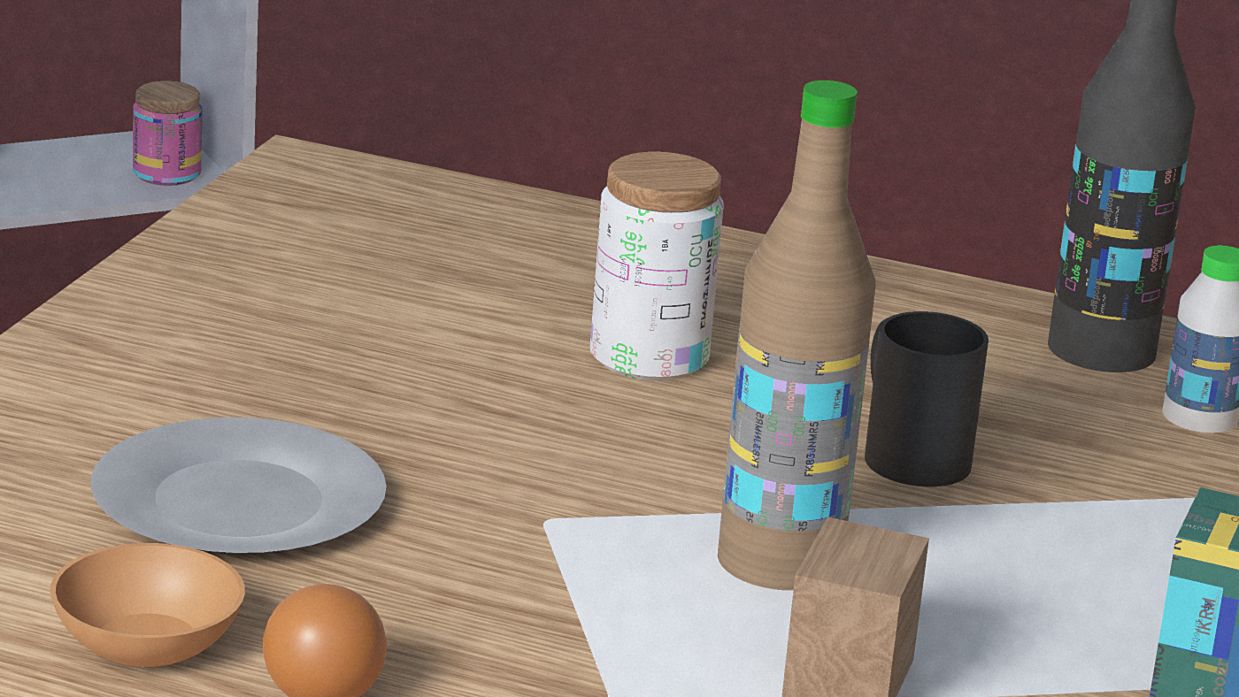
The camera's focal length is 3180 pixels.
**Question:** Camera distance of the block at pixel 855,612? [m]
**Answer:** About 1.73 meters

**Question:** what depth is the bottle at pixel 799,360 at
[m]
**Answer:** About 1.82 meters

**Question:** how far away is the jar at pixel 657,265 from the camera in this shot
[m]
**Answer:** About 2.09 meters

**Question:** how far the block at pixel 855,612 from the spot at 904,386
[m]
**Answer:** About 0.29 meters

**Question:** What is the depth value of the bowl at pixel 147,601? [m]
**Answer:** About 1.80 meters

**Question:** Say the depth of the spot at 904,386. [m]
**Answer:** About 1.99 meters

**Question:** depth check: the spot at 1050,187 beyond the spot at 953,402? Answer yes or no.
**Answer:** Yes

